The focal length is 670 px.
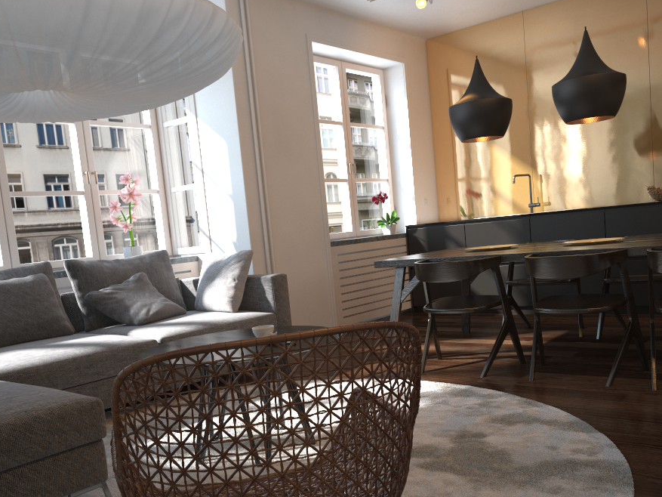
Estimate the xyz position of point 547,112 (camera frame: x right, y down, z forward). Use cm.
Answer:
(204, -127, 647)

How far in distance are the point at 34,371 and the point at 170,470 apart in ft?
7.01

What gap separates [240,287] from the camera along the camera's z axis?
4.45 m

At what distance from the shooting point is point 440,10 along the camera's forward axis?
20.6 ft

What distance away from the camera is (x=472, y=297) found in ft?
13.8

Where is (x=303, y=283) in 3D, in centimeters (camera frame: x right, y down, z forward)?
(-23, 29, 551)

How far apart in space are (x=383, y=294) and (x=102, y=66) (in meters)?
4.59

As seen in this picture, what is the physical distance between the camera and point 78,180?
32.8 metres

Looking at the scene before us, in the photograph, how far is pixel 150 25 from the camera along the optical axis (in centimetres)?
198

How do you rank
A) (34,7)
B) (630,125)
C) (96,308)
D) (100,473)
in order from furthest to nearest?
1. (630,125)
2. (96,308)
3. (100,473)
4. (34,7)

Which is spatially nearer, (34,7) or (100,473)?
(34,7)

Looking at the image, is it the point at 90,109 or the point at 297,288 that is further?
the point at 297,288

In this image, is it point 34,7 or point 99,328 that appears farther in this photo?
point 99,328

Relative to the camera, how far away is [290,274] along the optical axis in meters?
5.39

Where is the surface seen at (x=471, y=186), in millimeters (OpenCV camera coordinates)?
(1449, -629, 7015)

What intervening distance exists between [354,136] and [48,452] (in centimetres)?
5190

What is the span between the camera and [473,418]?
2.97 meters

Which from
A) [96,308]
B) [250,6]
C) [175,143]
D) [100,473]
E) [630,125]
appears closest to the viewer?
[100,473]

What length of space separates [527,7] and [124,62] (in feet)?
17.4

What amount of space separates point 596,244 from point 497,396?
124 cm

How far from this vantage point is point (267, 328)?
2.69 meters

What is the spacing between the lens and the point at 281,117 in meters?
5.42

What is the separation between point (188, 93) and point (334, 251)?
3.30 m
